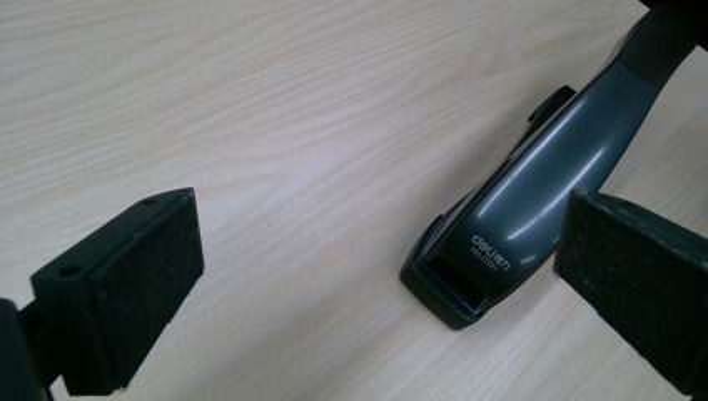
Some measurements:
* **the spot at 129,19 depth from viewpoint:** 251 millimeters
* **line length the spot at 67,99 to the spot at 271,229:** 144 millimeters
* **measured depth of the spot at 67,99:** 211 millimeters
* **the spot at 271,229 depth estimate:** 200 millimeters
